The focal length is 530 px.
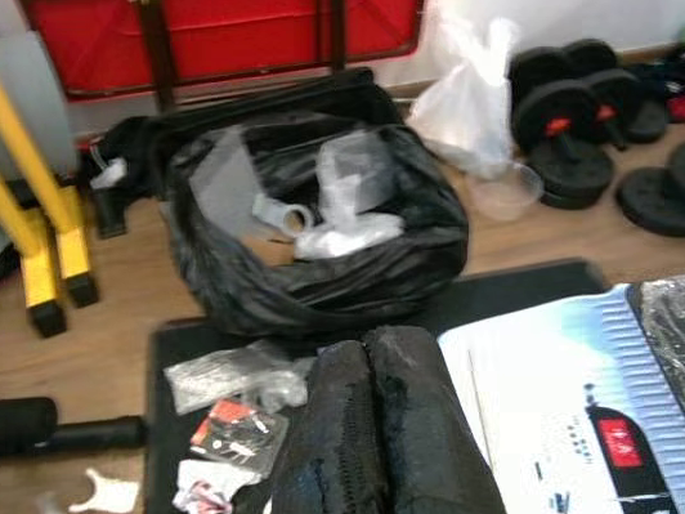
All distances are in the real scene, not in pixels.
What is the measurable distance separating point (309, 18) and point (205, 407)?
83.0 centimetres

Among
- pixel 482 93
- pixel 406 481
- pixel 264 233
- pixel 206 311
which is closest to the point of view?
pixel 406 481

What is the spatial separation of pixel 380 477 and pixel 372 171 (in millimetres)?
898

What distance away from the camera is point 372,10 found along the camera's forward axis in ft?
3.836

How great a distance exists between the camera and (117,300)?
1.021 meters

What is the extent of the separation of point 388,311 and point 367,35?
689mm

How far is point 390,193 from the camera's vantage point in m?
0.982

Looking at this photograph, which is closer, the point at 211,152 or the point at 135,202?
the point at 211,152

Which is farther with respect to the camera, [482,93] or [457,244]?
[482,93]

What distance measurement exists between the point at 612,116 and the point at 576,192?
0.257m

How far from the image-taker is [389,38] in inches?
48.33

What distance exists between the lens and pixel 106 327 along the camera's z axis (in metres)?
0.980

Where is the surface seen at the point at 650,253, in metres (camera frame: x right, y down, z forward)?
(0.663, -0.008, 1.121)

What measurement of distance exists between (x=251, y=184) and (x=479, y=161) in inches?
23.03

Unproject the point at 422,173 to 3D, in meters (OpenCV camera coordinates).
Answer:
(0.142, -0.147, 0.921)

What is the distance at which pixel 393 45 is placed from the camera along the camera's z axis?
124.4 cm

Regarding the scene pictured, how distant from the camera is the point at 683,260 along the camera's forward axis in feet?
3.627

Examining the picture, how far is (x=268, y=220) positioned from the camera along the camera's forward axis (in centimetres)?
94.0

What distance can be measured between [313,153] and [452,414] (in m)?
0.899

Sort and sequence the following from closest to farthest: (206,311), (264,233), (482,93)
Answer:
(206,311) < (264,233) < (482,93)

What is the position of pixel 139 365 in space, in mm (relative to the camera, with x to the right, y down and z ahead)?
(-361, 193, 926)

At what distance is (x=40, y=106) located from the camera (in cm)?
93.5

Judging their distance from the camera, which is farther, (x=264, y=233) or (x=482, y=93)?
(x=482, y=93)
